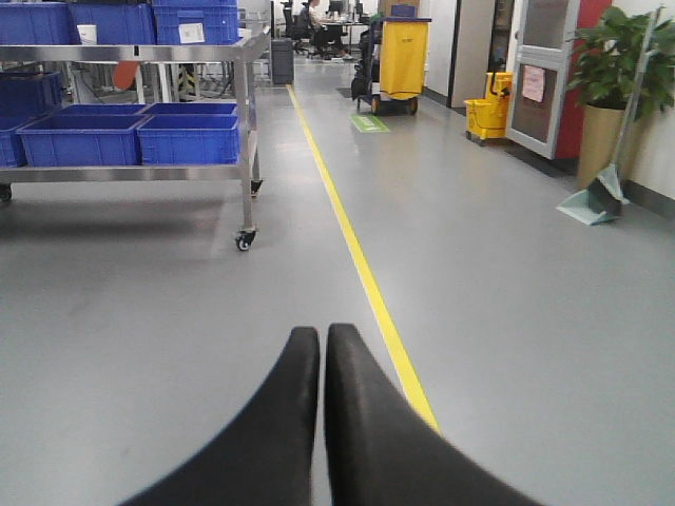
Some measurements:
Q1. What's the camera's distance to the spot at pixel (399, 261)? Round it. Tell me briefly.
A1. 230 cm from the camera.

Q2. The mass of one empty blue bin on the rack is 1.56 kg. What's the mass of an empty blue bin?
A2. 1.56 kg

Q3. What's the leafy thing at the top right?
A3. A potted plant

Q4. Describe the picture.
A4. A shiny grey floor with a yellow line running down it, a metal rack of blue bins on the left, and cleaning gear and a potted plant on the right, with dark gripper tips at the bottom.

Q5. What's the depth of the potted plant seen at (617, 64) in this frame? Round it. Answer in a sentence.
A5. I'd estimate 281 cm.

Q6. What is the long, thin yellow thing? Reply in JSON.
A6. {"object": "line on the floor"}

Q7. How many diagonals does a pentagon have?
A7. A pentagon has five diagonals.

